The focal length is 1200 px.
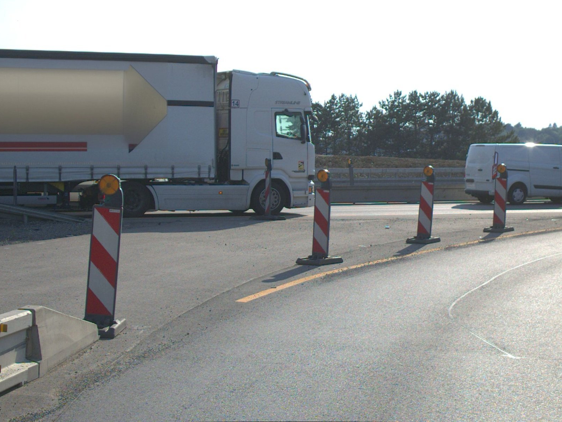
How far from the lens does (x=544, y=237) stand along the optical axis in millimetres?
25374

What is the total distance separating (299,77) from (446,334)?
66.3 feet

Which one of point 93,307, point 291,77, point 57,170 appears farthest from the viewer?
point 291,77

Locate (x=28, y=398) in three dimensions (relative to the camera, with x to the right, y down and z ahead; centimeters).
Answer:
(-174, 129, 832)

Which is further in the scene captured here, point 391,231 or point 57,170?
point 57,170

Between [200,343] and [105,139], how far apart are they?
19.0 meters

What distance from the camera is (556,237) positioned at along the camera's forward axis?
83.0 ft

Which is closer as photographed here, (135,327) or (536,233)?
(135,327)

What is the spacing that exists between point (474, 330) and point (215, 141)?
18.7 metres

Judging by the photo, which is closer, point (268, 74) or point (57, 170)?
point (57, 170)

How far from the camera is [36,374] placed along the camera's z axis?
858 centimetres

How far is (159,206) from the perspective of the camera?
3068 cm

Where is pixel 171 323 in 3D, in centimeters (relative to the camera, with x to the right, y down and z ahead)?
(-112, 114, 1231)

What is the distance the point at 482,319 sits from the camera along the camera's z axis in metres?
13.3

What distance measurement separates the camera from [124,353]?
10.5 m

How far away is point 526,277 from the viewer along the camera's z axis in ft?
57.6

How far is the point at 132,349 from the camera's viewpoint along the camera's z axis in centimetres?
1061

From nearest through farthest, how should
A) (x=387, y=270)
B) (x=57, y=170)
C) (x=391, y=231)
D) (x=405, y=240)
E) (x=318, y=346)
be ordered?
1. (x=318, y=346)
2. (x=387, y=270)
3. (x=405, y=240)
4. (x=391, y=231)
5. (x=57, y=170)

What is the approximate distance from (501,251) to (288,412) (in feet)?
48.0

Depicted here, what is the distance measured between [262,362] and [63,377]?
188 centimetres

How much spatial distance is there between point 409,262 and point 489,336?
24.3 feet

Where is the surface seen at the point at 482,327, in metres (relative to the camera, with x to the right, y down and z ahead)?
(2.09, 1.20, 12.49)

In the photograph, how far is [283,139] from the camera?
103 feet
